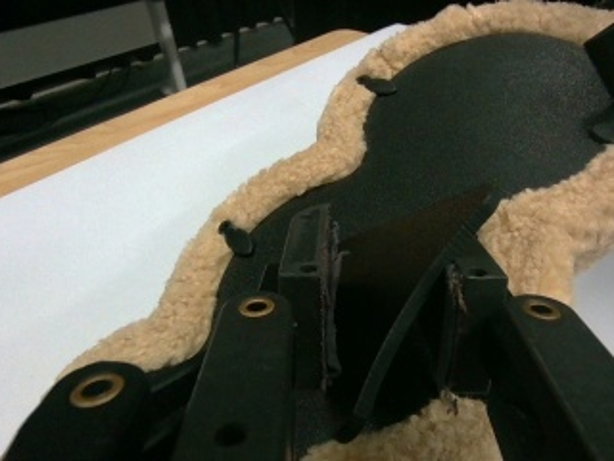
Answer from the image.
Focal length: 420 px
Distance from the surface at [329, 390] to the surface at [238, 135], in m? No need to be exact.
Roughly 0.29 m in a straight line.
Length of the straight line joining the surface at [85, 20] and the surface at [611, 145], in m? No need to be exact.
Around 1.72 m.
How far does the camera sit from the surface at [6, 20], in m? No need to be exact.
Estimated at 1.35 m.
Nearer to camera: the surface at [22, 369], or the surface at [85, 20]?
The surface at [22, 369] is closest.
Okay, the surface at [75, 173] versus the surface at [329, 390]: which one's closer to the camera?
That would be the surface at [329, 390].
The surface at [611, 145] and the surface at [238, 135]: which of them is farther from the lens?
I'd go with the surface at [238, 135].
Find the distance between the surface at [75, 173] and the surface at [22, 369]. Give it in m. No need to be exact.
Just about 0.16 m.
